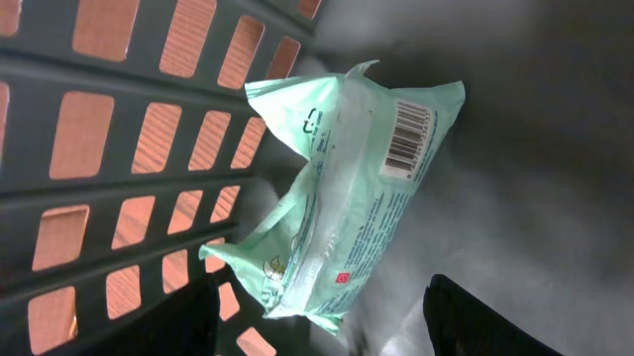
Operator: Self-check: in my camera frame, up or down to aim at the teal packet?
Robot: up
